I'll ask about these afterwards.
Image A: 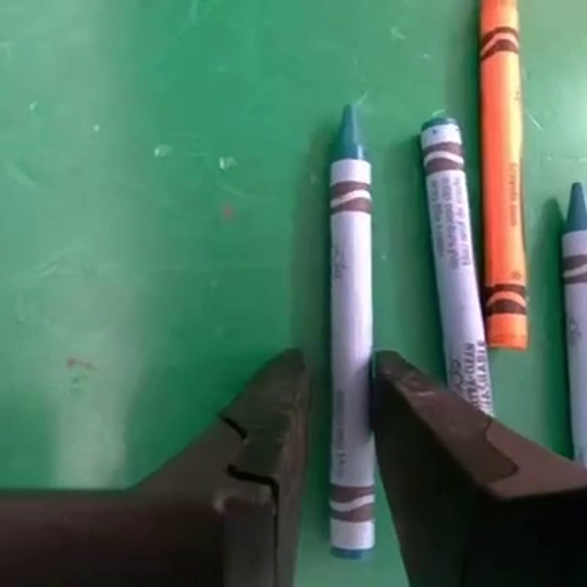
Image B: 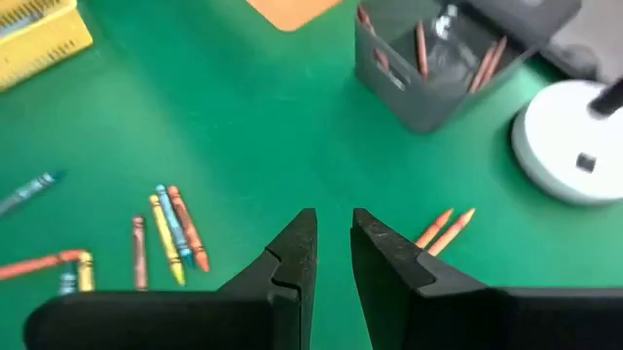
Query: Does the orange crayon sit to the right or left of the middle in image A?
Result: right
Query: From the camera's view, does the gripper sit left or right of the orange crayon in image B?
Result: right
